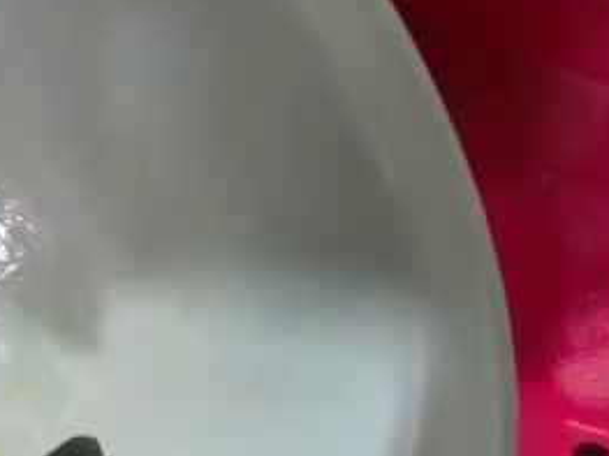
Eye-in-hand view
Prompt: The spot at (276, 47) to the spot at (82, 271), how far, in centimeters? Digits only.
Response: 5.1

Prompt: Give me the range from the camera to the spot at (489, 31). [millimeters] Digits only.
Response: 99

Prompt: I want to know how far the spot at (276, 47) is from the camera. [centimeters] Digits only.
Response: 10.2

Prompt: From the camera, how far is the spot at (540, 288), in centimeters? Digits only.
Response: 10.8

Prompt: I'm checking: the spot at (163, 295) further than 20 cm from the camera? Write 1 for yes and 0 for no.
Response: 0

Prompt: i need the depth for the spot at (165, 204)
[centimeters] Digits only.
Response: 11.5

